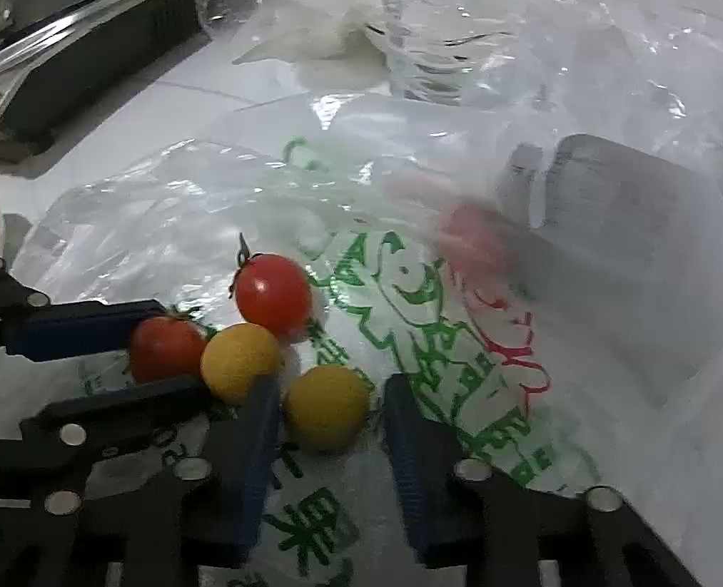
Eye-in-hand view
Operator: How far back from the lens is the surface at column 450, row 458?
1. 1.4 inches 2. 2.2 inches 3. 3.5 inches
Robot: 3
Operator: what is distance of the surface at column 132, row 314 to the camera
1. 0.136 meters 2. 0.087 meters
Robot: 1
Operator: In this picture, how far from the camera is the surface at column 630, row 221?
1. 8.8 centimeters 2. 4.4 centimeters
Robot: 1
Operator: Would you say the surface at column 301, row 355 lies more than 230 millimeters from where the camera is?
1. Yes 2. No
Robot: 2
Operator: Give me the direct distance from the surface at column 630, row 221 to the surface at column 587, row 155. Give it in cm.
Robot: 1.9 centimeters
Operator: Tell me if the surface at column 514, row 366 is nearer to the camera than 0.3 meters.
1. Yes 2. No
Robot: 1
